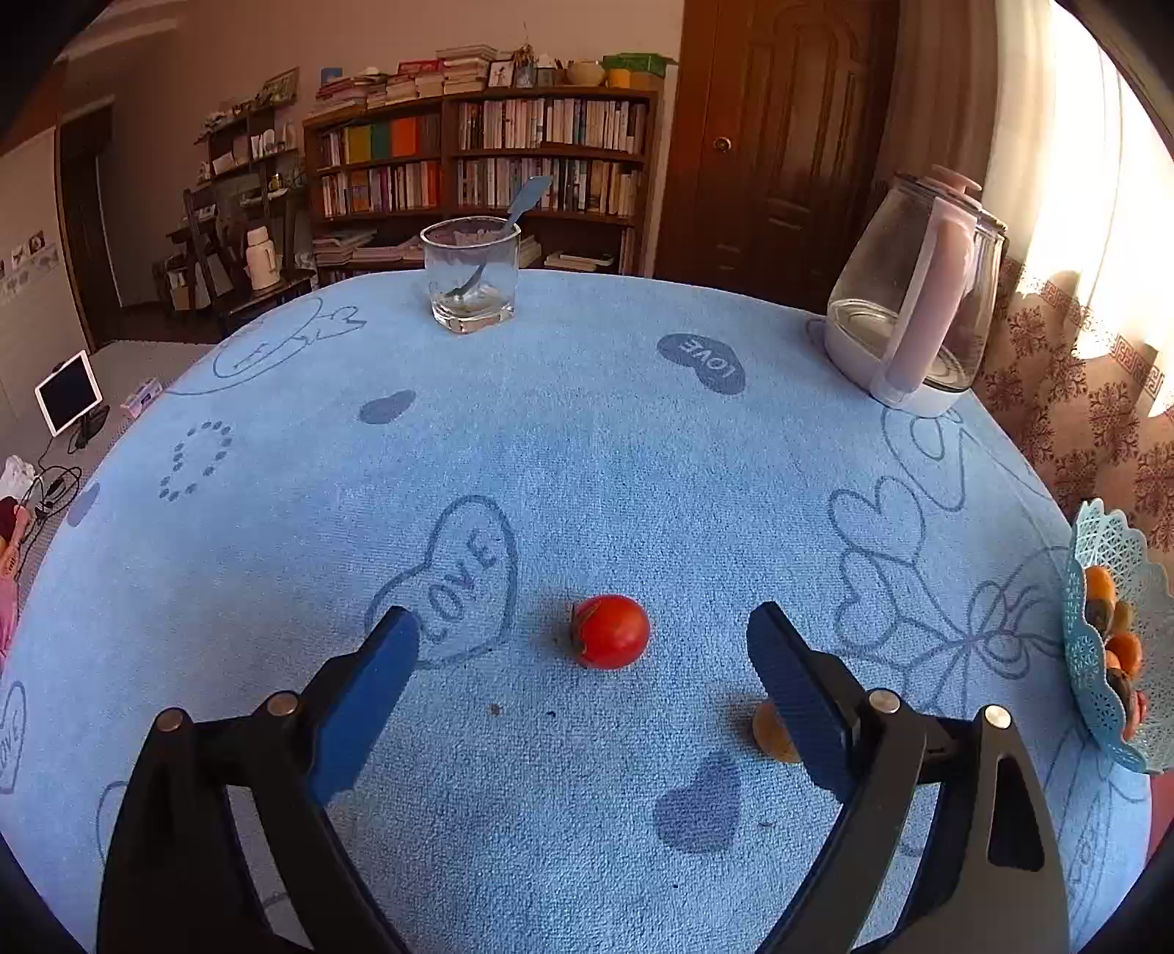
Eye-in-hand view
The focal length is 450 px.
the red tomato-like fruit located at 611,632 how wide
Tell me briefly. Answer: It measures about 1.1 inches.
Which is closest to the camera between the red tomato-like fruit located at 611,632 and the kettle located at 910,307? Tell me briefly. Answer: It's the red tomato-like fruit.
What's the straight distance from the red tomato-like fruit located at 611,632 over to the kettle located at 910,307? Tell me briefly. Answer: Around 10.9 inches.
